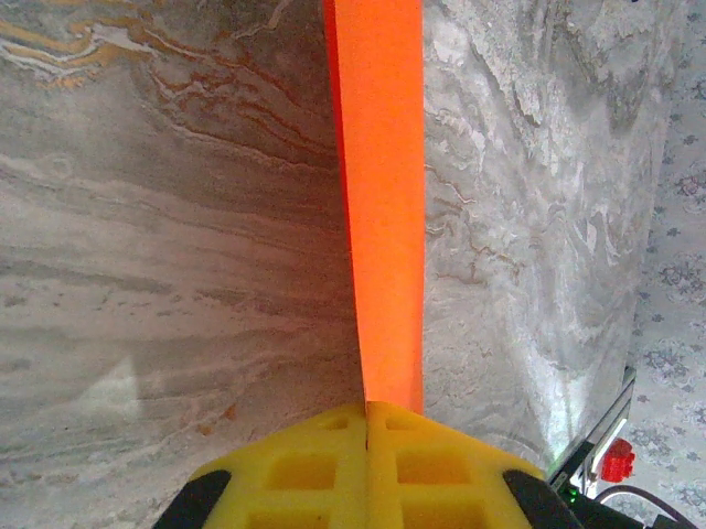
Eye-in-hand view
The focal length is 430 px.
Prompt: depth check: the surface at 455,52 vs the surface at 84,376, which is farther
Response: the surface at 455,52

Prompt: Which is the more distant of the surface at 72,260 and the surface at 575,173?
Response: the surface at 575,173

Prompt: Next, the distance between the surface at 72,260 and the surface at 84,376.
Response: 2.4 cm

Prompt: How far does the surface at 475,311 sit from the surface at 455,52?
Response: 11.6 cm

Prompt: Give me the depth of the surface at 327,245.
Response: 13.3 cm

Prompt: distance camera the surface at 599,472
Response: 51.0 cm

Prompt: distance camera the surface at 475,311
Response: 21.2 cm

